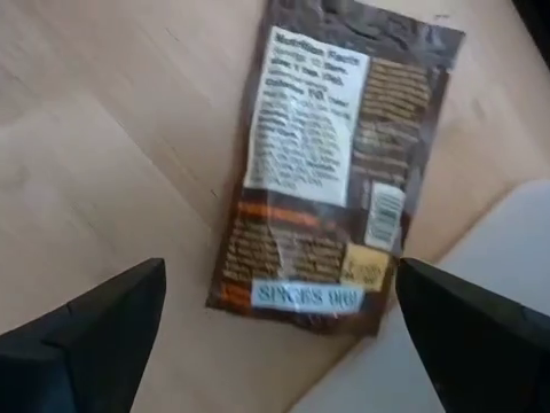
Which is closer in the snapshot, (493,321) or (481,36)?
(493,321)

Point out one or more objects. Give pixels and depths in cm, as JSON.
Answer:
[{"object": "dark-brown spice packet", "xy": [327, 172], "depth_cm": 15.0}]

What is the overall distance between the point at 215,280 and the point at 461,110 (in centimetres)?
12.4

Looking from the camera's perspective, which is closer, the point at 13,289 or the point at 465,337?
the point at 465,337

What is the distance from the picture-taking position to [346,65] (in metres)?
0.148

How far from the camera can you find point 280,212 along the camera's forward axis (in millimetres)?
145

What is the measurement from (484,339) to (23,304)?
0.144 meters

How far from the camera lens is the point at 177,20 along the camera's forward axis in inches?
5.12

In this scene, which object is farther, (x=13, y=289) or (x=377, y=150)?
(x=377, y=150)

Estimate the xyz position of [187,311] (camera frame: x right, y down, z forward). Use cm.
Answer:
(-3.5, 4.1, 14.4)

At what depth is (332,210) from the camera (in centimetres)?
15.1

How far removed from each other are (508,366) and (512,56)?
14.6 cm

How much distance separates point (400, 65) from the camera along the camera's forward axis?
6.04 inches

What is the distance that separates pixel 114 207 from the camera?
13.2cm

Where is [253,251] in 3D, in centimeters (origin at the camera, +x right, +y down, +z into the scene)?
(-0.9, 1.8, 14.4)

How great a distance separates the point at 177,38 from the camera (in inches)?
5.15

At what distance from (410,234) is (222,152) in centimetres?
8.8

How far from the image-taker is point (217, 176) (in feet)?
0.462
